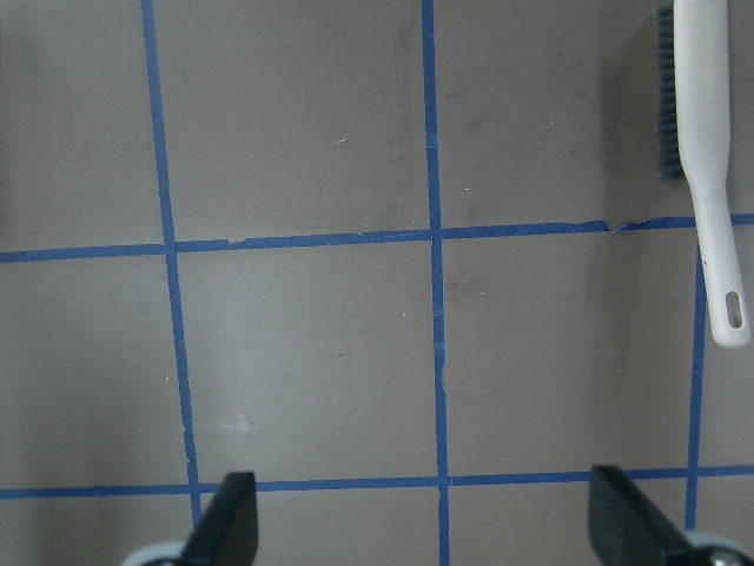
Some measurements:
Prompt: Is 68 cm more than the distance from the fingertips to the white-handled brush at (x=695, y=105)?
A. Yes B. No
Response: A

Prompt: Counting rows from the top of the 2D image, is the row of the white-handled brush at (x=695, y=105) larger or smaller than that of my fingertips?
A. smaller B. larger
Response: A

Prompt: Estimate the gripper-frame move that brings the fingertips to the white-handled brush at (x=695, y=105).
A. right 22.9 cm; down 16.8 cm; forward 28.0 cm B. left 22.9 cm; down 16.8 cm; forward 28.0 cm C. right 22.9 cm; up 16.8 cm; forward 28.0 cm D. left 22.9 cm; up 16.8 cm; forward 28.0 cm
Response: C

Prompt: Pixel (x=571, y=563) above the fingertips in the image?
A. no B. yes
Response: A

